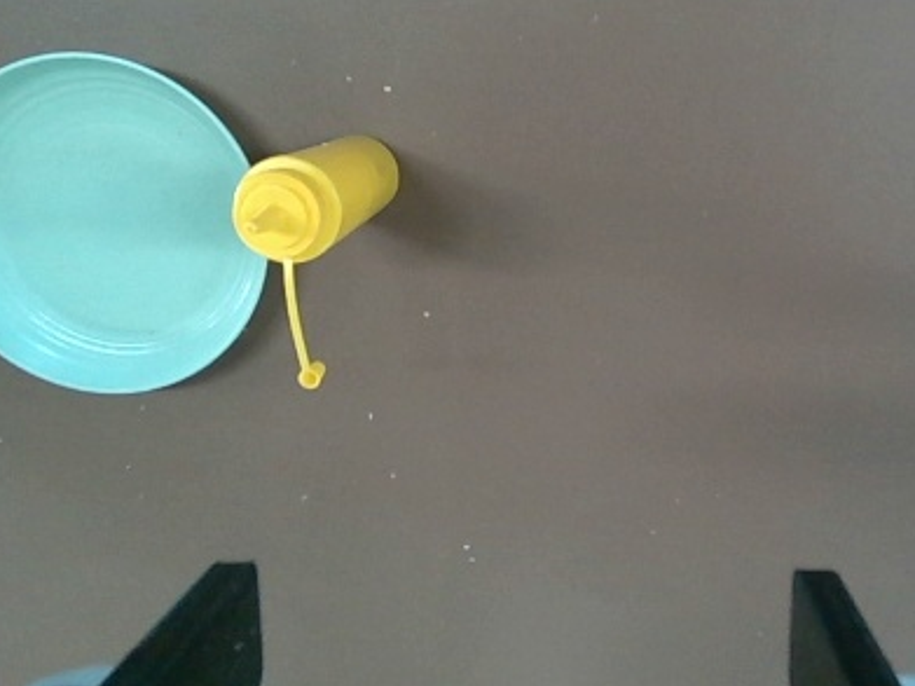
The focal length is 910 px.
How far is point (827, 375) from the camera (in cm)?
56.1
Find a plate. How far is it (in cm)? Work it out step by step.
Location: (80, 174)
Opposite edges: (58, 55), (119, 391)
Apparent size = √((119 - 58)² + (391 - 55)²) = 341 px
Physical size ≈ 19.7 cm
Depth = focal length · physical size / apparent size = 910 · 19.7 / 341 = 52.6 cm
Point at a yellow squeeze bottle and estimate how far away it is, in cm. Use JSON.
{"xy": [298, 202], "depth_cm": 38.9}
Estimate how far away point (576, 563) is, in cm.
59.0
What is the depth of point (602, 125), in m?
0.526
